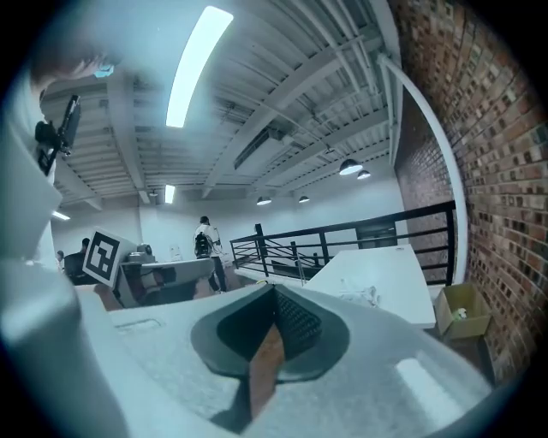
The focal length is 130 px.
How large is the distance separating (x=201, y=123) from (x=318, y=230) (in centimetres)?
253.1

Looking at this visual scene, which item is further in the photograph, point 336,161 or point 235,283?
point 336,161

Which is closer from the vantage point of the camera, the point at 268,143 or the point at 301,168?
the point at 268,143

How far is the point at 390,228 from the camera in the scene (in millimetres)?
5025

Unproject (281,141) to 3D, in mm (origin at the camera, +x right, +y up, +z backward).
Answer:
(113, 1533, -2281)

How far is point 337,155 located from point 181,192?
574.1cm

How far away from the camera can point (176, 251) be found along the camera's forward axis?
3522mm

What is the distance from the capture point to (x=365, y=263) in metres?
0.748

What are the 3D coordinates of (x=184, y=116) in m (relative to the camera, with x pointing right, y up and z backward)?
(-0.928, 1.058, -0.941)

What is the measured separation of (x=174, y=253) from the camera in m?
3.450

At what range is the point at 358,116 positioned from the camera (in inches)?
83.73

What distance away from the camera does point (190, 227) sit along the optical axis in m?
3.972

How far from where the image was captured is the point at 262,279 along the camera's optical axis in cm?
263.0

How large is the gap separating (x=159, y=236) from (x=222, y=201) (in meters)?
2.574

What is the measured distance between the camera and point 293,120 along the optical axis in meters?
1.674

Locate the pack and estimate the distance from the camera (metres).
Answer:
(363,295), 0.385 metres

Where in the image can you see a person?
(204, 243)

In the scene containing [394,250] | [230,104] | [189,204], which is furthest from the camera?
[189,204]

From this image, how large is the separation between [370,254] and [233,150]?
8.966ft
